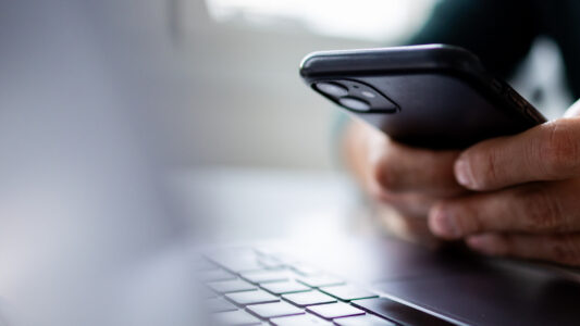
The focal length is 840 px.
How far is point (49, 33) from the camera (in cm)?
24.8
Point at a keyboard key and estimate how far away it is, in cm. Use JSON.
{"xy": [335, 310], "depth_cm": 32.7}
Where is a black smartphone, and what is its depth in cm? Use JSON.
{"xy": [421, 95], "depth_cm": 33.0}
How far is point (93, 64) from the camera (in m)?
0.244
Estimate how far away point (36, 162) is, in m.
0.250
